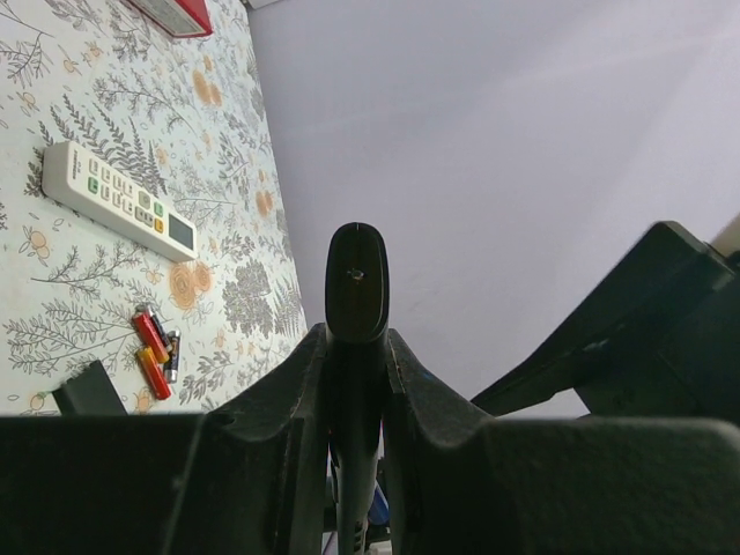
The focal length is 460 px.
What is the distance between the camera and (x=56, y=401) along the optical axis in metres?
0.254

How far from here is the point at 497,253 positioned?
778mm

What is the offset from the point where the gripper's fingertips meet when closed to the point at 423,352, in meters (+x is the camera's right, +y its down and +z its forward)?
(0.112, 0.106, 0.654)

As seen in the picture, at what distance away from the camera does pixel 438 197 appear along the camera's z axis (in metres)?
0.791

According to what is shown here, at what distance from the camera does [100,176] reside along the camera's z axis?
0.979 feet

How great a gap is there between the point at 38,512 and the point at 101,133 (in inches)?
14.84

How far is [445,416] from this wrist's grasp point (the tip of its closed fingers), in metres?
0.074

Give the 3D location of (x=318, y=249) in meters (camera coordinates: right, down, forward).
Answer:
(-0.077, -0.059, 0.822)

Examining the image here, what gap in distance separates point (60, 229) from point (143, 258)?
0.082 metres

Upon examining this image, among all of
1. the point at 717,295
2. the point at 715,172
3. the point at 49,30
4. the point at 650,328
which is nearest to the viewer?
the point at 717,295

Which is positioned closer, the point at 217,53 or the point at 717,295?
the point at 717,295

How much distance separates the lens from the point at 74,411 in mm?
263

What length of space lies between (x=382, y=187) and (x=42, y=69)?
1.866 feet

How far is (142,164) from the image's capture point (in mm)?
384

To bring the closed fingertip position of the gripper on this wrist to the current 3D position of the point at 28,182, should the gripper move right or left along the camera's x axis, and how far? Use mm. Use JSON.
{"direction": "left", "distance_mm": 195}

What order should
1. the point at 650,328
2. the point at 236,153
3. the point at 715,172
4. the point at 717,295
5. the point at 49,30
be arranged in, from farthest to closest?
the point at 715,172 → the point at 236,153 → the point at 49,30 → the point at 650,328 → the point at 717,295

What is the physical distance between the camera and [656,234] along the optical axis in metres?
0.183

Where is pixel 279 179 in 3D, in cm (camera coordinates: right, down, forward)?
(-14.9, -18.6, 82.7)

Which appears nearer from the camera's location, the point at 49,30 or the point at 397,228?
the point at 49,30

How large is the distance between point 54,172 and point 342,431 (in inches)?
10.34

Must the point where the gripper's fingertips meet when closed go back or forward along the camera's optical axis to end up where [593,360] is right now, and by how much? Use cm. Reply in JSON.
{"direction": "forward", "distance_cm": 5.7}

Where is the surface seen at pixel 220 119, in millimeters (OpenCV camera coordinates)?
(-178, -205, 571)

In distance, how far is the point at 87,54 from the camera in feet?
1.111

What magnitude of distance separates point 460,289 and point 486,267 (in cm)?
5.7

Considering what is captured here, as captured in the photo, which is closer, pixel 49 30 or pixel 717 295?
pixel 717 295

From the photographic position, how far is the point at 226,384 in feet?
1.501

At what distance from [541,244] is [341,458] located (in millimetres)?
724
